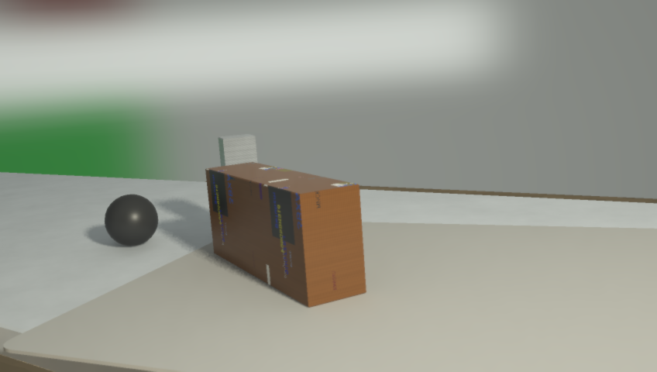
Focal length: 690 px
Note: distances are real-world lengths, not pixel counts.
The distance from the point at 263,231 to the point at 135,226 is 8.7 inches.
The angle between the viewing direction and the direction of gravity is 80 degrees.
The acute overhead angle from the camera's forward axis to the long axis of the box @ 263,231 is 29 degrees.
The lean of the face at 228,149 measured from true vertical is 0 degrees.
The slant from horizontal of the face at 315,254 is 90 degrees.
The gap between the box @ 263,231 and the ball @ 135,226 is 3.7 inches.
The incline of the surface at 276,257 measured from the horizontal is 90 degrees.
